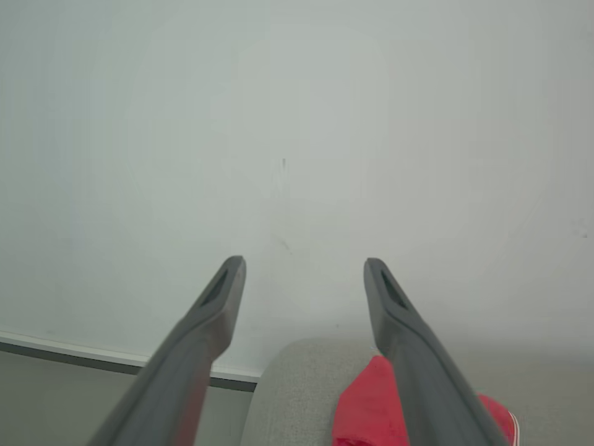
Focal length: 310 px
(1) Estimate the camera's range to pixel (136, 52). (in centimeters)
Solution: That's 47.6 centimeters.
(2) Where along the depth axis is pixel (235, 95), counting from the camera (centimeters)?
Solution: Pixel (235, 95) sits about 47.6 centimeters away.
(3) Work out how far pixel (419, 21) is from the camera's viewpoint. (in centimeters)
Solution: Around 39.7 centimeters.
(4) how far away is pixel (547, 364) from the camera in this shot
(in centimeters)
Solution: Estimated at 55.9 centimeters.
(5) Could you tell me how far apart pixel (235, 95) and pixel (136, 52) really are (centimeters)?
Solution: Approximately 16.2 centimeters.
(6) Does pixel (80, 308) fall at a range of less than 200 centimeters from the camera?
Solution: yes
